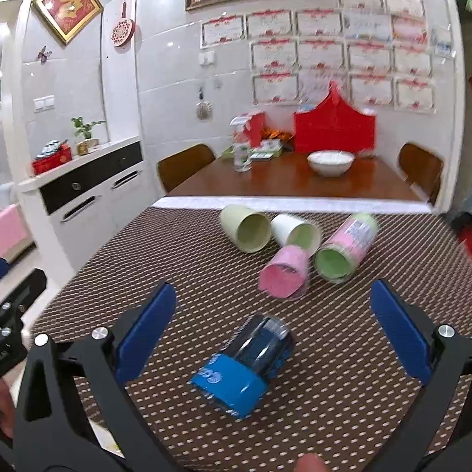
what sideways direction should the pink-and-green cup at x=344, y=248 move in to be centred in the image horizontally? left
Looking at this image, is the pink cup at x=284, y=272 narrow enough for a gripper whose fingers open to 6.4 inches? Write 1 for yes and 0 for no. 1
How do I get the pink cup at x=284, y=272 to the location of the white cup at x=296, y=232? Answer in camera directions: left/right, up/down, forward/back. 0.9 inches to the right, 2.2 inches up, 2.4 inches forward
